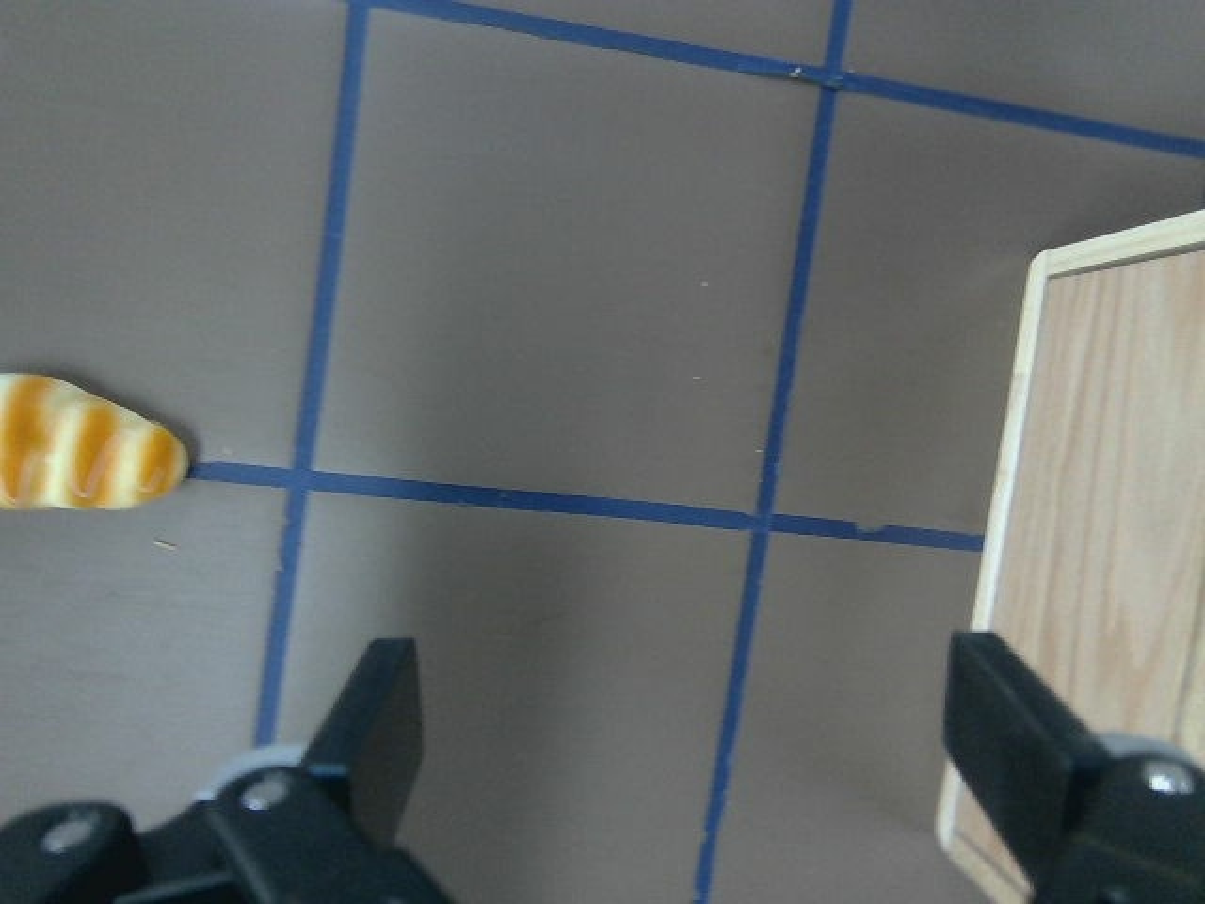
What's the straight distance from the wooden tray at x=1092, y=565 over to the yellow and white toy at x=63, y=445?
47.0 cm
